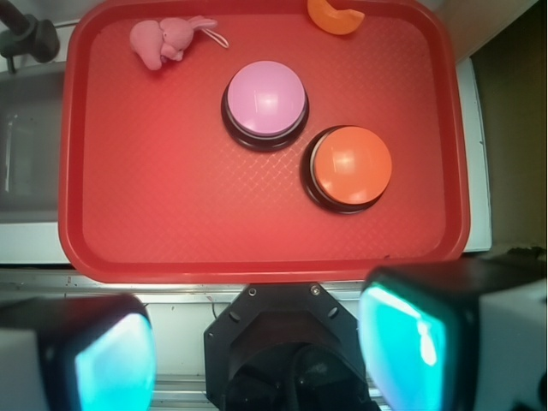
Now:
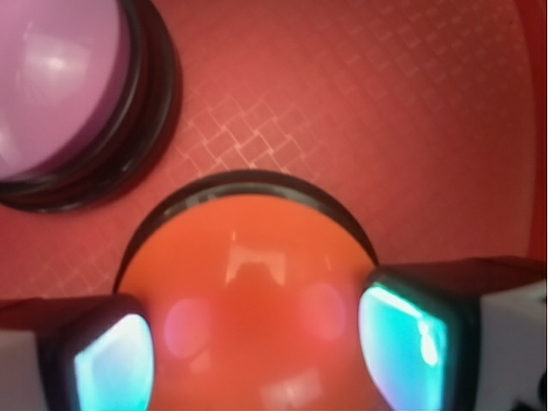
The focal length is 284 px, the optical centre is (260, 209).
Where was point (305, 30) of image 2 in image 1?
[344, 79]
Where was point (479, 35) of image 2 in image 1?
[409, 67]
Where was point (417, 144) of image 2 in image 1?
[390, 112]
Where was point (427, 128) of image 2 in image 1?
[393, 106]
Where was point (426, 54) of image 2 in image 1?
[389, 79]
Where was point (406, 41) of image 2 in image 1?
[380, 76]
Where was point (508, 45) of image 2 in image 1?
[423, 67]
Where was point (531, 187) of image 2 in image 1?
[439, 120]
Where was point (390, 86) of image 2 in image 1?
[377, 93]
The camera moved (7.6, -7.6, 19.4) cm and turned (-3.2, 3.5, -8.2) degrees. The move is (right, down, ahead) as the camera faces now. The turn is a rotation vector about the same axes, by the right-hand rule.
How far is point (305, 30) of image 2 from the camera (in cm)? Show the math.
Match in image 1: (344, 79)
Lens distortion: too large to triangulate
Estimated depth ≈ 10.3 cm
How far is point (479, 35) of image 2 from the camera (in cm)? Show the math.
Match in image 1: (409, 67)
Lens distortion: too large to triangulate
Estimated depth ≈ 10.8 cm
